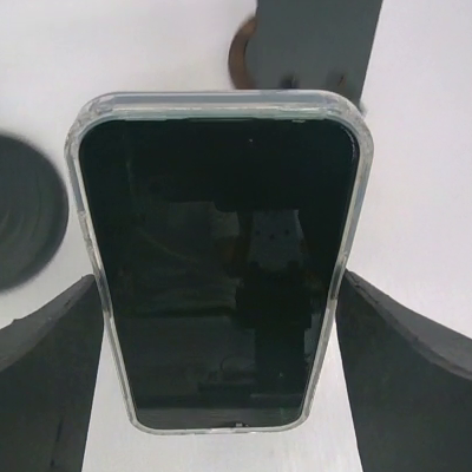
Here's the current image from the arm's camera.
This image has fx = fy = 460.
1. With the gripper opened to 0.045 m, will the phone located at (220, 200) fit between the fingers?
no
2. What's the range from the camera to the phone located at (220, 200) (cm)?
11.8 cm
